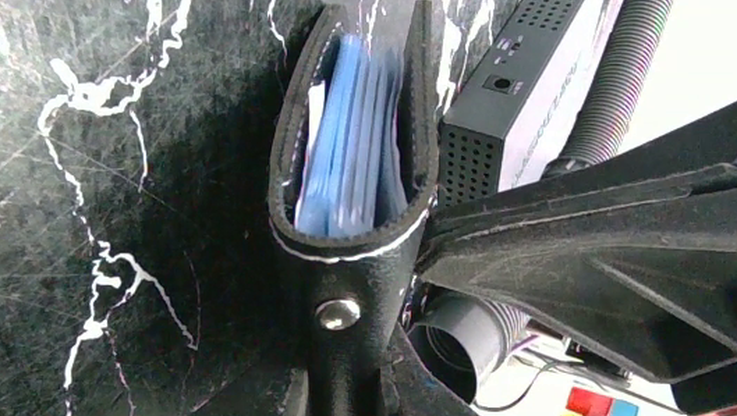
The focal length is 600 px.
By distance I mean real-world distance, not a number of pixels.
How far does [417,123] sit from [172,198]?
0.146 ft

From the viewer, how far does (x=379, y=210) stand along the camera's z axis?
0.103 m

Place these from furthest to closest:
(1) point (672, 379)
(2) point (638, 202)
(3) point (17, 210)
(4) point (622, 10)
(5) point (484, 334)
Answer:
(4) point (622, 10)
(5) point (484, 334)
(1) point (672, 379)
(2) point (638, 202)
(3) point (17, 210)

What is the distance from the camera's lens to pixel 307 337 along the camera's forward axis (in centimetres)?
9.7

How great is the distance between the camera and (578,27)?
0.285 m

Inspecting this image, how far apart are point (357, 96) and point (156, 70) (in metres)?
0.041

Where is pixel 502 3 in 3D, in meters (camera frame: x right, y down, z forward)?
(0.054, -0.083, 0.253)

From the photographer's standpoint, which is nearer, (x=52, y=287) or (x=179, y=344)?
(x=52, y=287)

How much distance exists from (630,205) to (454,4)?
10.3 cm

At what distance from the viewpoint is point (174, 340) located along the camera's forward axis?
0.118 meters

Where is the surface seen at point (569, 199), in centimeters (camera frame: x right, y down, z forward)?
(4.3, -0.2, 13.0)

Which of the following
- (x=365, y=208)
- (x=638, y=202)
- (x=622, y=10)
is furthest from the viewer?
(x=622, y=10)

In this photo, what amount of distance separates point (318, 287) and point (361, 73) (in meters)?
0.055

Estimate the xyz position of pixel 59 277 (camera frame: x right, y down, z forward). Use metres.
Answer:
(-0.046, 0.010, 0.087)

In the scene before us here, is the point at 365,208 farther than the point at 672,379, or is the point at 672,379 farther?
the point at 672,379

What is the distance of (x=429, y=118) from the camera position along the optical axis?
0.331ft

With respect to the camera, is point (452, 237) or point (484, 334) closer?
point (452, 237)

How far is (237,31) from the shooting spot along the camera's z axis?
0.355 ft

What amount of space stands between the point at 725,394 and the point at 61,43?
0.162m

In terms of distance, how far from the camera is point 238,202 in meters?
0.125

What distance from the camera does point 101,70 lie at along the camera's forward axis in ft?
0.275

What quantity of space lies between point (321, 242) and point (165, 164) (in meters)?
0.035

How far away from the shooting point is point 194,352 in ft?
0.413
